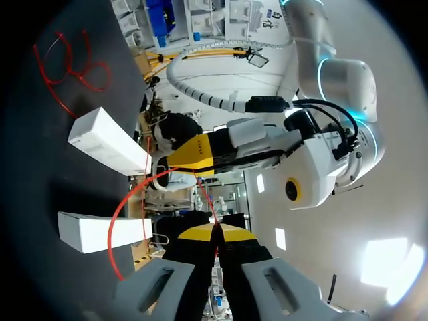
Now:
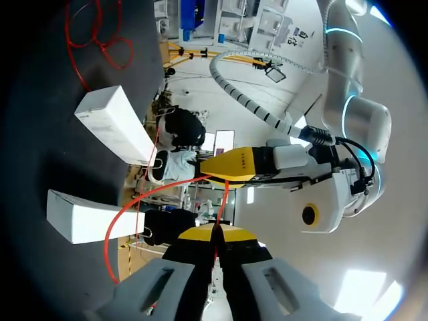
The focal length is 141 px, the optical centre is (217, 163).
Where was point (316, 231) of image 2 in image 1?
[303, 206]
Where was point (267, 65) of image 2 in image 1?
[248, 53]
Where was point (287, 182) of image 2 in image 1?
[263, 159]
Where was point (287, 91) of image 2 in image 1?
[274, 74]
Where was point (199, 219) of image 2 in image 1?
[214, 217]
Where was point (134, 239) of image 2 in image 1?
[153, 248]
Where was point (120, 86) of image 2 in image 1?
[101, 107]
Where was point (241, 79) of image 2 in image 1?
[226, 72]
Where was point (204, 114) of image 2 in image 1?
[198, 113]
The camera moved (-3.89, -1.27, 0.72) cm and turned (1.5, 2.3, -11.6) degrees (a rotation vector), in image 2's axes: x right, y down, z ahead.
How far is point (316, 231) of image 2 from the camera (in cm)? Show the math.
In image 1: (303, 206)
Lens distortion: too large to triangulate
Estimated depth ≈ 11.4 cm
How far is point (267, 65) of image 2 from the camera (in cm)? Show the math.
In image 1: (248, 53)
Lens distortion: too large to triangulate
Estimated depth ≈ 134.2 cm
